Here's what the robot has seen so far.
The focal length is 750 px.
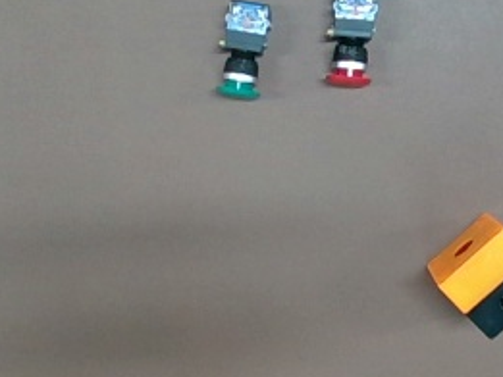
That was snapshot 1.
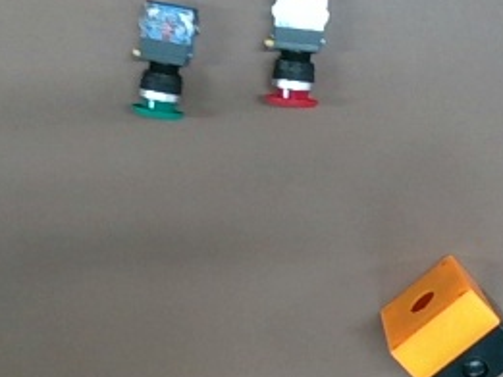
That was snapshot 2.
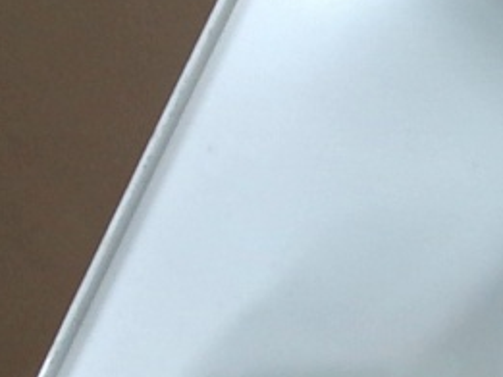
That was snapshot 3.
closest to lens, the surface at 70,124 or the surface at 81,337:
surface at 81,337
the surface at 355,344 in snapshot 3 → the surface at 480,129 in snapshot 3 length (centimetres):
5.9
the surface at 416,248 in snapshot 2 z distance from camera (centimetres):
56.6
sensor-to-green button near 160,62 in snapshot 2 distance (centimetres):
52.0
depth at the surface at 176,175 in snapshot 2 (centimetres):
56.4
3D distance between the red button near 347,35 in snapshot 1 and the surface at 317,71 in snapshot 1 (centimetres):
4.5
